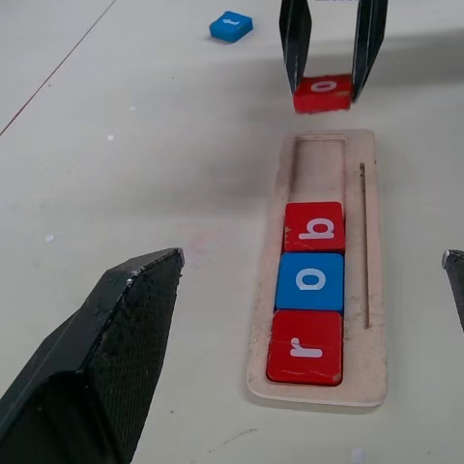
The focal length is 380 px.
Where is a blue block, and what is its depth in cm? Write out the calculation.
Location: (232, 25)
Opposite edges: (214, 21), (247, 32)
Size in the image = √((247 − 214)² + (32 − 21)²) = 35 px
Actual size ≈ 3.2 cm
Distance from the camera = focal length × actual size ÷ size in the image = 380 × 3.2 ÷ 35 = 34.7 cm
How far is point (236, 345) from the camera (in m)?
0.171
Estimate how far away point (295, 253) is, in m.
0.189
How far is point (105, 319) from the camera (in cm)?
6.4
